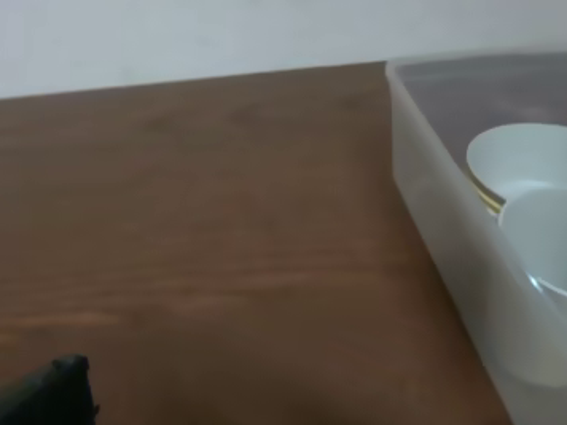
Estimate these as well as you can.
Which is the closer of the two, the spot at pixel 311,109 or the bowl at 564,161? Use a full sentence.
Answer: Of the two, the spot at pixel 311,109 and the bowl at 564,161, the one nearest the camera is the bowl at 564,161.
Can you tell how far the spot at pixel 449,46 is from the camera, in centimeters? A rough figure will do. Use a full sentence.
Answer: The spot at pixel 449,46 appears at a camera distance of 61 cm.
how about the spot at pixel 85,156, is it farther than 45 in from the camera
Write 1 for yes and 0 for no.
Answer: 0
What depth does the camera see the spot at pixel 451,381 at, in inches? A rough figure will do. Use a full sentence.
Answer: The distance between the lens and the spot at pixel 451,381 is 11 in.
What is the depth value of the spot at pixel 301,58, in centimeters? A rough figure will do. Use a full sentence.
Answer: Looking through the camera, the spot at pixel 301,58 is about 60 cm away.
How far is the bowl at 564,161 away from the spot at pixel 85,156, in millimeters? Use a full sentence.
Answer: From the bowl at 564,161 to the spot at pixel 85,156 it is 399 mm.
